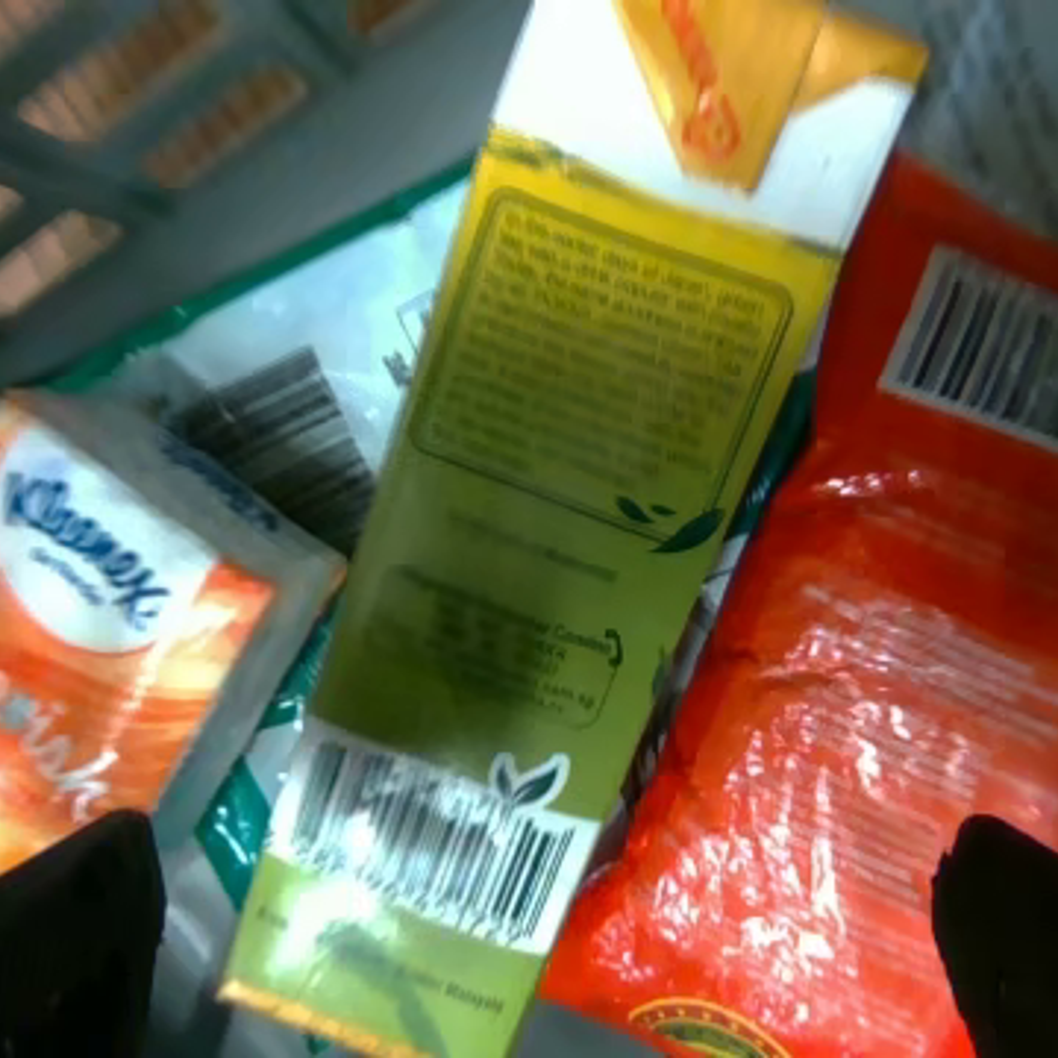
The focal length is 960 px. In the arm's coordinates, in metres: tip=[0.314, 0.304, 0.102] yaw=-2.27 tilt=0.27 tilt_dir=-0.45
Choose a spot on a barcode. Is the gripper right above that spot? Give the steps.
Barcode: at (1000, 357)
Spot straight below the gripper: (542, 804)
Error right in the image ≈ 0.058 m
Error up in the image ≈ 0.050 m
Image right, in the arm's axes = (cos(yaw), sin(yaw)) = (cos(-2.27), sin(-2.27)) = (-0.644, -0.765)
Image up, in the arm's axes = (-sin(yaw), cos(yaw)) = (0.765, -0.644)
Move = error right × image right + error up × image up = 0.058 × (-0.644, -0.765) + 0.050 × (0.765, -0.644) = (0.001, -0.077) m
New position = tip + move = (0.314, 0.304) + (0.001, -0.077) = (0.315, 0.227) m
Distance to move = √(0.001² + (-0.077)²) = 0.077 m
Lined up (within 0.02 m)? 0.077 ≥ 0.02, so no
